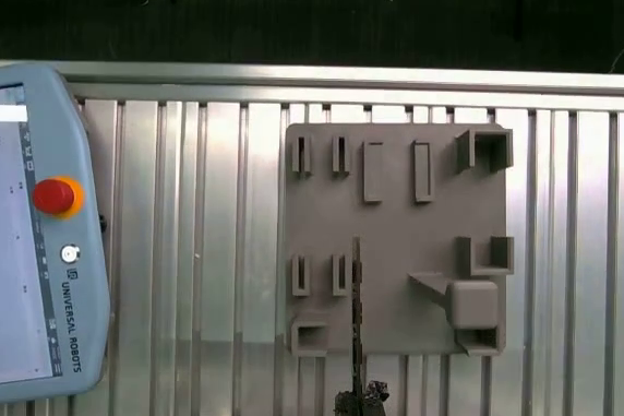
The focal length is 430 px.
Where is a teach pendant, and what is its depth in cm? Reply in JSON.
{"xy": [27, 235], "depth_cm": 37.8}
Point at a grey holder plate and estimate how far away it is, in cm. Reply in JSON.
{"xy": [396, 212], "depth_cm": 40.5}
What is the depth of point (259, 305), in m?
0.412
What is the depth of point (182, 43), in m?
1.225
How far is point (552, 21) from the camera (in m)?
1.239
